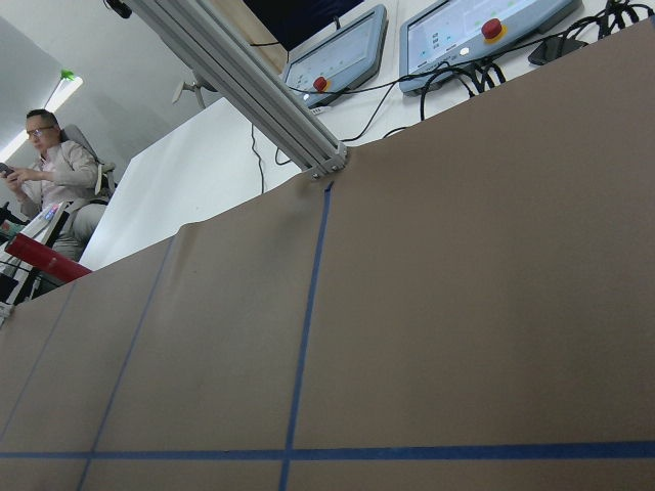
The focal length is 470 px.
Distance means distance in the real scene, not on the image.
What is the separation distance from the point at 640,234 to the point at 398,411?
0.240 meters

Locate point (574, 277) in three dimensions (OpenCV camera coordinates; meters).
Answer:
(0.195, 0.027, 0.375)

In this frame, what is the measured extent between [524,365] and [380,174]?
31.3 centimetres

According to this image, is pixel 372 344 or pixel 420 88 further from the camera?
pixel 420 88

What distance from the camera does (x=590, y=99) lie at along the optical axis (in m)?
0.456

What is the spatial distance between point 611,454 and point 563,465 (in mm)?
31

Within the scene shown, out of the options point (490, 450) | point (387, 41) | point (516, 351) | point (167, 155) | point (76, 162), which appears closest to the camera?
point (490, 450)

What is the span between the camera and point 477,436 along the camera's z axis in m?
0.359

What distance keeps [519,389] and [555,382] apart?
2.6 cm

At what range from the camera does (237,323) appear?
2.074 feet

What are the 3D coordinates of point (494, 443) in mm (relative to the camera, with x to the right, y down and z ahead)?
(122, 147, 348)

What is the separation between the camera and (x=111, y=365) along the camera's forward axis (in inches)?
31.54

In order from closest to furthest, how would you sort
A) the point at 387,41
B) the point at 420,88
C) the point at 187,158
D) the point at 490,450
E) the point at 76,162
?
the point at 490,450, the point at 420,88, the point at 387,41, the point at 187,158, the point at 76,162

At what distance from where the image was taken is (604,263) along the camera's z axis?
14.42 inches

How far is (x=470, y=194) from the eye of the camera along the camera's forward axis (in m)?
0.489

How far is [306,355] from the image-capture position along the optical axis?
1.702 feet

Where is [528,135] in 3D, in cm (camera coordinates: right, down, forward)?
(20.3, -11.1, 48.2)

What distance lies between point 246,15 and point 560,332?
1.157m

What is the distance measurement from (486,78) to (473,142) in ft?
0.529

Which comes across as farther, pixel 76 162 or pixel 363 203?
pixel 76 162

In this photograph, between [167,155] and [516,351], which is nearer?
[516,351]

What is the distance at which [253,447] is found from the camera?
0.498 metres

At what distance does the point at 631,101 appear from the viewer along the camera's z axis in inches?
16.75
